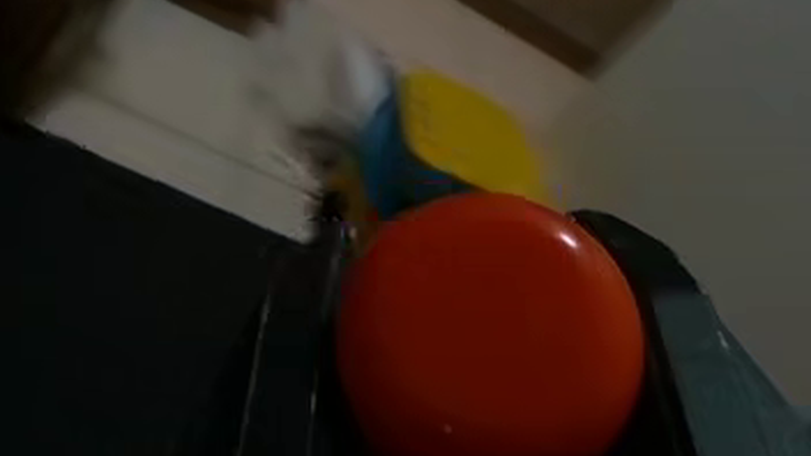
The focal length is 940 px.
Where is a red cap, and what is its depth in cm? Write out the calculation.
Location: (487, 318)
Edge pixels: (337, 343), (641, 343)
Apparent span = 641 - 337 = 304 px
Real span: about 2.4 cm
Depth = focal length * real span / apparent span = 940 * 2.4 / 304 = 7.4 cm
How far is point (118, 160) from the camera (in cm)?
117.8
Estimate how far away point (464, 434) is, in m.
0.070
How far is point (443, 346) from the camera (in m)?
0.073
